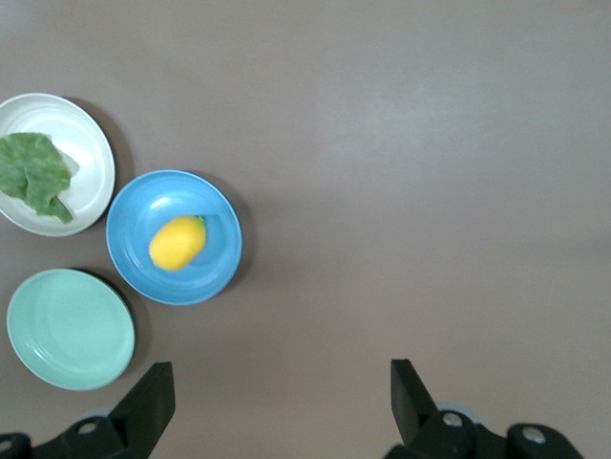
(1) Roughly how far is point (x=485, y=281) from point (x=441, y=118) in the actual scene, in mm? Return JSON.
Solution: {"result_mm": 247}
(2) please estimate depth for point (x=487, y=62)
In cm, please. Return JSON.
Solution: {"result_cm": 49.2}
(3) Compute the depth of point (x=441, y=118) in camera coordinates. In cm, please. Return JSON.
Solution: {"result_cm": 50.8}
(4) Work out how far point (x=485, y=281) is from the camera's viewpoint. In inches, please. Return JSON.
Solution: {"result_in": 21.5}
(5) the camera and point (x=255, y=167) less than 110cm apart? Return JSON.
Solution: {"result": true}
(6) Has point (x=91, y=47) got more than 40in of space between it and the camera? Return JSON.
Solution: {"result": false}
